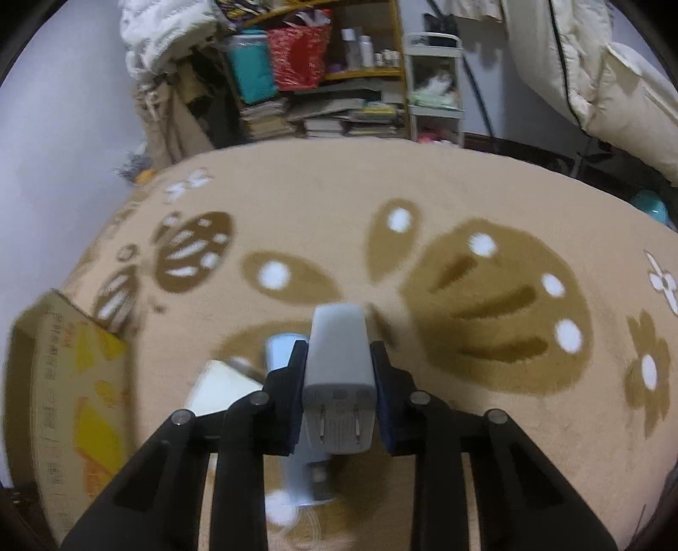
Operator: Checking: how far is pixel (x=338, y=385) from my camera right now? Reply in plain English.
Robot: Pixel (x=338, y=385) is at a depth of 8.8 centimetres.
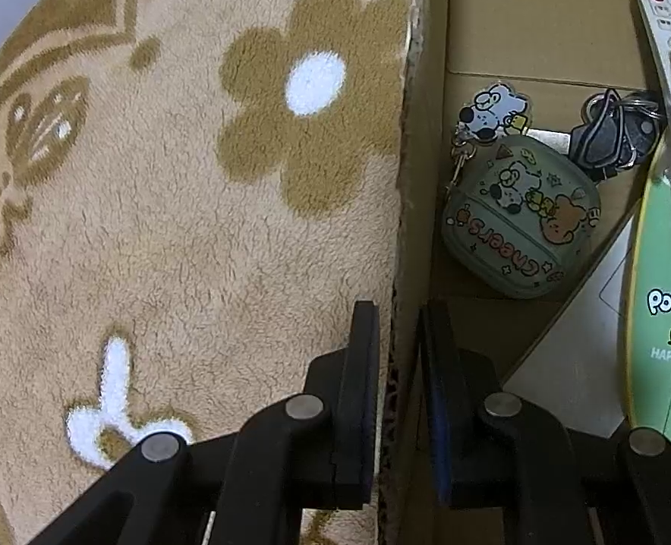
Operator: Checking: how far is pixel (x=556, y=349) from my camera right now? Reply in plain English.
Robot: Pixel (x=556, y=349) is at a depth of 15.7 centimetres.
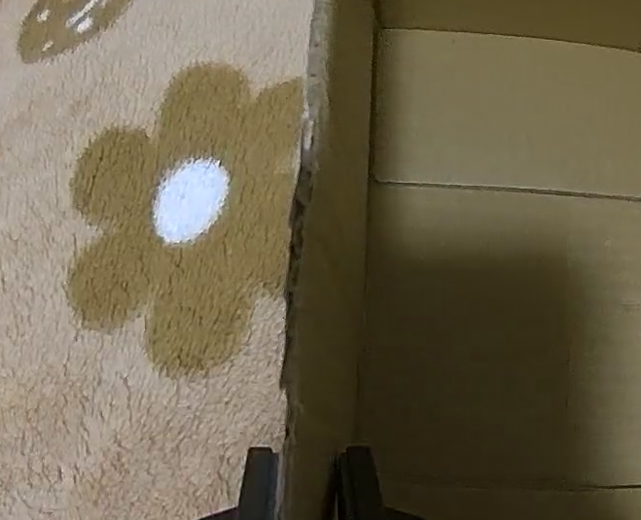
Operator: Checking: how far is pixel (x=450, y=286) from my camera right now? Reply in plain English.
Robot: Pixel (x=450, y=286) is at a depth of 18.7 centimetres.
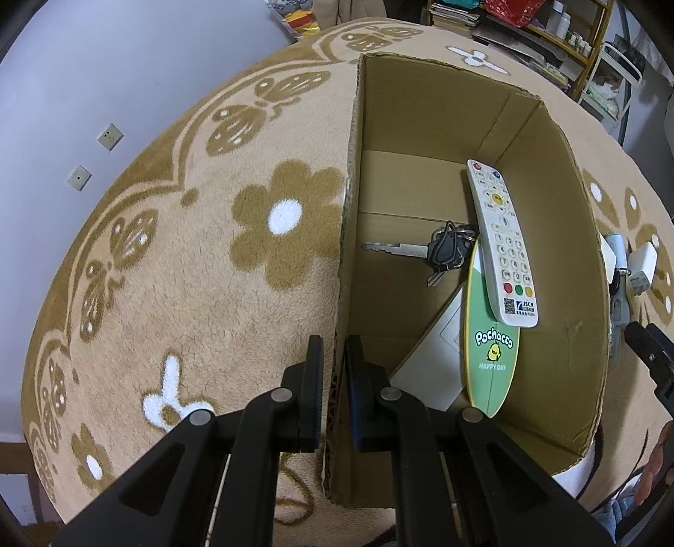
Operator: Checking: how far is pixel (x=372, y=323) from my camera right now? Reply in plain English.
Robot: Pixel (x=372, y=323) is at a depth of 18.5 centimetres.
